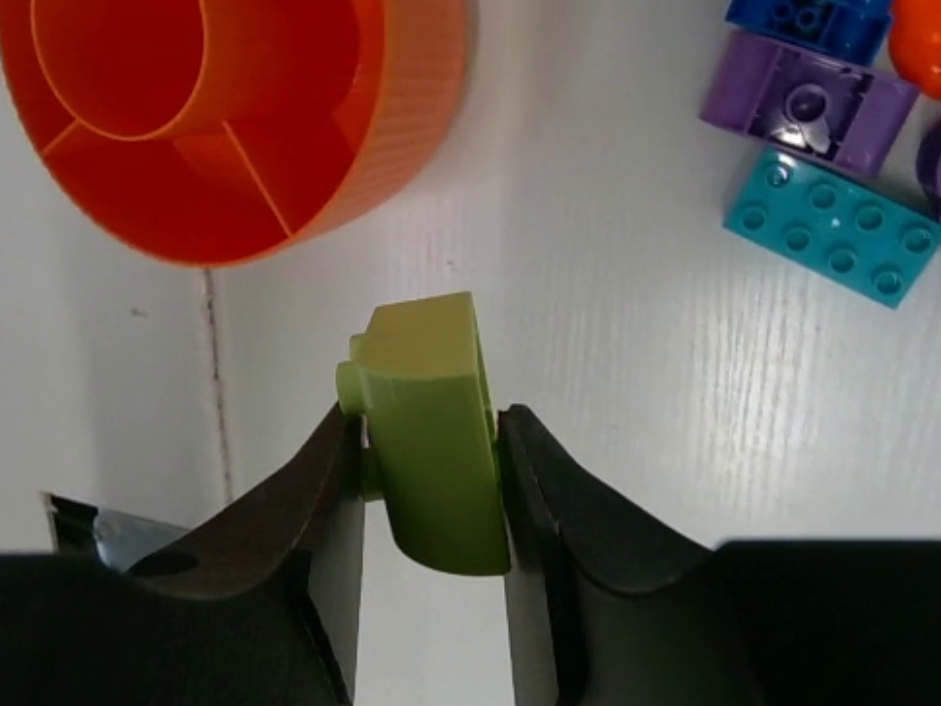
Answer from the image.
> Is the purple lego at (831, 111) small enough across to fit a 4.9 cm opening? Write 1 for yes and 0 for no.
1
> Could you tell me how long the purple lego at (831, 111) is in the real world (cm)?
5.9 cm
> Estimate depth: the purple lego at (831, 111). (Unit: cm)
24.7 cm
